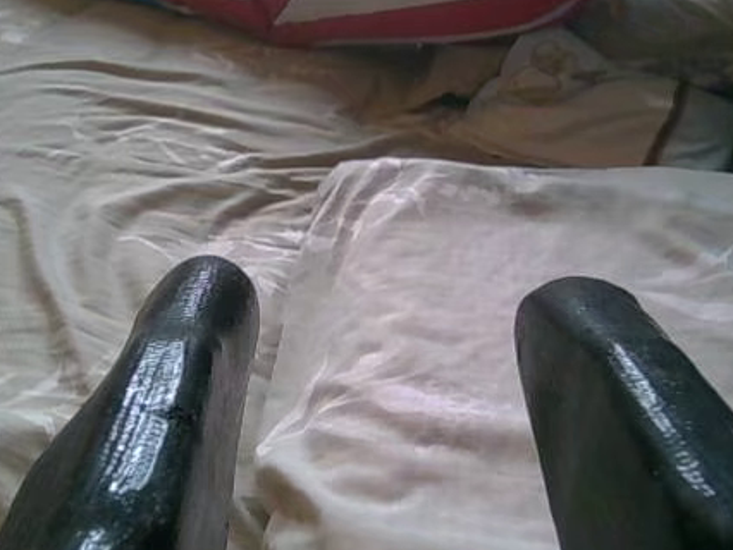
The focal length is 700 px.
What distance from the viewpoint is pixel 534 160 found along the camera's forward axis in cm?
77.0

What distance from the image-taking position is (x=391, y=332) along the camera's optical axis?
44.1cm

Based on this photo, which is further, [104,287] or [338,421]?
[104,287]

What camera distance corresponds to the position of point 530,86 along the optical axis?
776 millimetres

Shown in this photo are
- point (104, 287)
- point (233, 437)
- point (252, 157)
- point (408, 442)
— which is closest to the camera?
point (233, 437)

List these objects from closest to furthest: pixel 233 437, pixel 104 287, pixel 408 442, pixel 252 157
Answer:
pixel 233 437, pixel 408 442, pixel 104 287, pixel 252 157

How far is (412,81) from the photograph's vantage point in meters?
0.85

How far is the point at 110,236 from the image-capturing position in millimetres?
617

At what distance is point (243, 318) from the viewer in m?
0.10

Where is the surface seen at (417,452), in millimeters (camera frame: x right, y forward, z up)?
(27, 365, -94)

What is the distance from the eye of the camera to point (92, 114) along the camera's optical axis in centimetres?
75.9

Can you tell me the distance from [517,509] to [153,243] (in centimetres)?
41.2

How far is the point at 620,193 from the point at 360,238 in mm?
213

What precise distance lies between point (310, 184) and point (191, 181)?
4.76 inches

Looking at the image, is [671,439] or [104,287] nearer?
[671,439]

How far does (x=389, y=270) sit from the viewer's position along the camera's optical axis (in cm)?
49.1

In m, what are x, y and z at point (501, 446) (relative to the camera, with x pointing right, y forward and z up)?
(0.072, 0.371, -0.092)

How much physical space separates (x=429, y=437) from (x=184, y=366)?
1.043 feet

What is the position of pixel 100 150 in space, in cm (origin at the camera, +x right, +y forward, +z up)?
(-28.0, 71.3, 13.1)

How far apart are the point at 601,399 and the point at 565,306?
18 mm

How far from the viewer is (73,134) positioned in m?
0.73

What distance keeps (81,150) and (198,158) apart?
123 mm

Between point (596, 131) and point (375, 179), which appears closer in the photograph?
point (375, 179)
